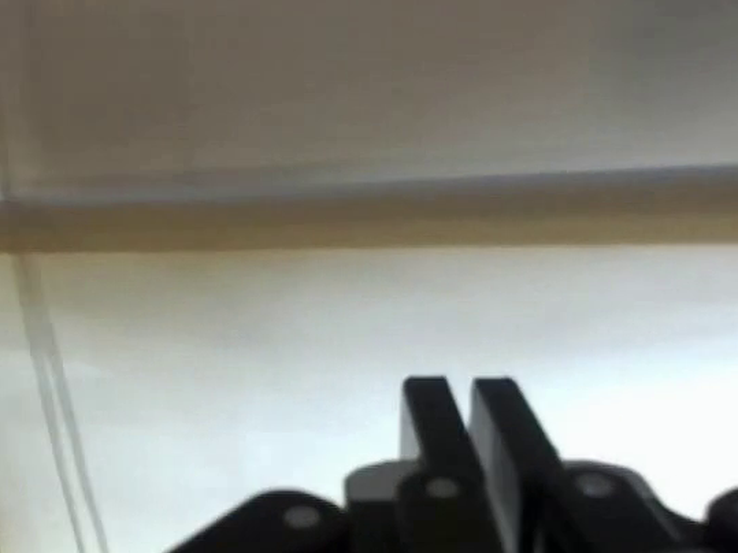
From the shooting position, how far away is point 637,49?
247 millimetres

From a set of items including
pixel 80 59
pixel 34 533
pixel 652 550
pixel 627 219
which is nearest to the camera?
pixel 652 550

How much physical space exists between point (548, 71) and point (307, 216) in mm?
76

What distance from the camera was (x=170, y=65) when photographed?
0.967 ft

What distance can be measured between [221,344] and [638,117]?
0.140 meters

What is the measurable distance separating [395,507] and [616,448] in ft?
0.530

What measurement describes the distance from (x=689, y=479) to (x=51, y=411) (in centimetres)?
21.4

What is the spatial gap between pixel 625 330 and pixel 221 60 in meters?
0.134

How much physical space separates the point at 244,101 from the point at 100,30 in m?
0.052

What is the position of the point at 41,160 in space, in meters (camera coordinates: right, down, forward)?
(-0.107, -0.038, 0.323)

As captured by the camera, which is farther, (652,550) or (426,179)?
(426,179)

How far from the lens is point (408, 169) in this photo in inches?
10.89

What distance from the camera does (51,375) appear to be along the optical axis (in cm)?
34.5

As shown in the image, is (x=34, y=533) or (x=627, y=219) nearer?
(x=627, y=219)

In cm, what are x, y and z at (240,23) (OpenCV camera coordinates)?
(-3.7, -7.1, 28.3)

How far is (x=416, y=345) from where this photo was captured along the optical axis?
0.936 ft

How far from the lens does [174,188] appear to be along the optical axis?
30.7 centimetres

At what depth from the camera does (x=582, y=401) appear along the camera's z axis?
0.272 m

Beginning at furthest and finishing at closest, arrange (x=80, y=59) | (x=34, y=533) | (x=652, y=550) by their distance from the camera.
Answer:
(x=34, y=533), (x=80, y=59), (x=652, y=550)

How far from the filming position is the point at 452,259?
0.274 m

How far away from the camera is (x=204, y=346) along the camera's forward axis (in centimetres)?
31.5

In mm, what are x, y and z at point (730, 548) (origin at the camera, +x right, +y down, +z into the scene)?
(42, 32, 120)

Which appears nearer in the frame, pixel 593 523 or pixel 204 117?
pixel 593 523
